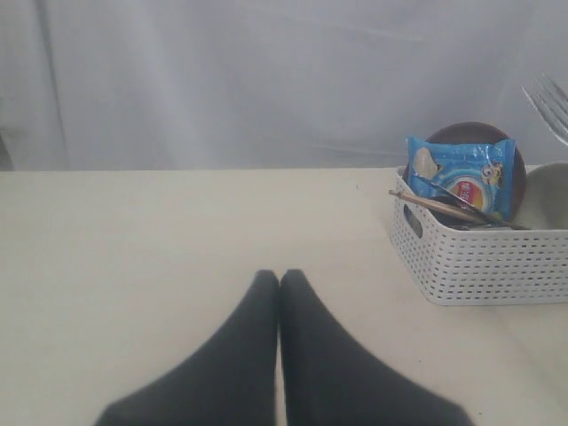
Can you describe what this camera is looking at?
A pale, mostly empty tabletop stretches in front of a plain light backdrop. On the right sits a perforated basket holding a shiny packet, some utensils and round dark items, with fork-like tines poking in at the edge. The dark tips of the gripper show at the bottom.
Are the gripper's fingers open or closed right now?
The gripper looks closed or very nearly so, with its two dark fingers side by side.
depth of the grey curtain at (266, 80)
I need it in inches.
32.0
Order the basket at (479, 263) and pixel (438, 166) by distance to the camera: which is closest?
basket at (479, 263)
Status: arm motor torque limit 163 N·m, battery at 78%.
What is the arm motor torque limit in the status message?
163 N·m
Need the camera-distance difference: pixel (359, 135) minus the point at (435, 207). I need it in inches.
17.1
In terms of depth, which comes first from the camera: pixel (436, 337) or pixel (288, 267)?
pixel (436, 337)
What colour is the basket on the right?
White
